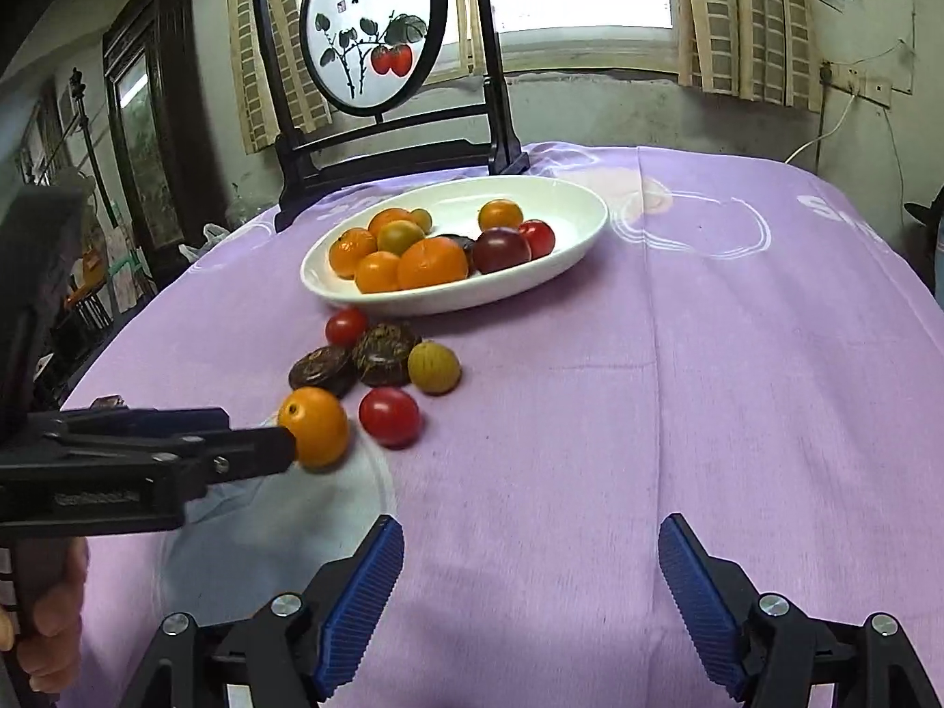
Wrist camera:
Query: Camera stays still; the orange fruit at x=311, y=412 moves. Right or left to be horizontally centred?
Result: right
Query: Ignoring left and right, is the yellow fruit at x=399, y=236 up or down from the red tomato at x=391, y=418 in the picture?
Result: up
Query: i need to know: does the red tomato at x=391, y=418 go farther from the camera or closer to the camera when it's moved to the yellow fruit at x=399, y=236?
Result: farther
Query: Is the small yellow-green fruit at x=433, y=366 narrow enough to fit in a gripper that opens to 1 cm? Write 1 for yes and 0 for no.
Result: 0
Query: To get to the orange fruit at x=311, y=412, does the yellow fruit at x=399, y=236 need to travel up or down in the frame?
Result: down
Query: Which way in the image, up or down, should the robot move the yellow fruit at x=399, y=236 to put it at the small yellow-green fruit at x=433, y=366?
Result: down
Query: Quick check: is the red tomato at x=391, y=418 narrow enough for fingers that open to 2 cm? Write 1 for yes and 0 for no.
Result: 0
